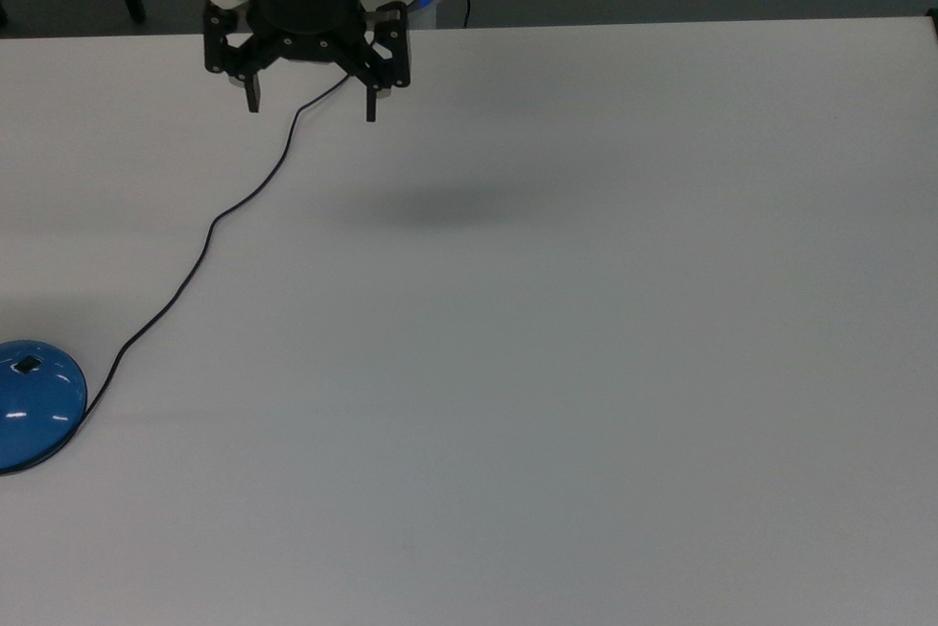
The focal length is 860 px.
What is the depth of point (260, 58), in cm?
61.7
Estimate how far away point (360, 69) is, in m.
0.627
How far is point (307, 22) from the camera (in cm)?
56.0
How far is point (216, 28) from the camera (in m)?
0.597
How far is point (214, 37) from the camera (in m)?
0.606
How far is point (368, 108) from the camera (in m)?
0.674
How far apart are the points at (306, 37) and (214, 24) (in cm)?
6.3
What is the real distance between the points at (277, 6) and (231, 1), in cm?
6.3
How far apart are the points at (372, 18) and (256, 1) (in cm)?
8.3
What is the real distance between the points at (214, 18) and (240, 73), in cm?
5.5
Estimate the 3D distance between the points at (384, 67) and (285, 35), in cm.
8.3
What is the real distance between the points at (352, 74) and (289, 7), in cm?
8.9
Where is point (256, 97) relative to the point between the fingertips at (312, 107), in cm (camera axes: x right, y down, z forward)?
-4.1, -0.3, -1.5
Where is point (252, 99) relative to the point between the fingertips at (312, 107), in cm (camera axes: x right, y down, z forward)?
-4.3, 0.0, -2.3
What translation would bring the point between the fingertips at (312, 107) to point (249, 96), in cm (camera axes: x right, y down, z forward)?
-4.4, -0.1, -2.6
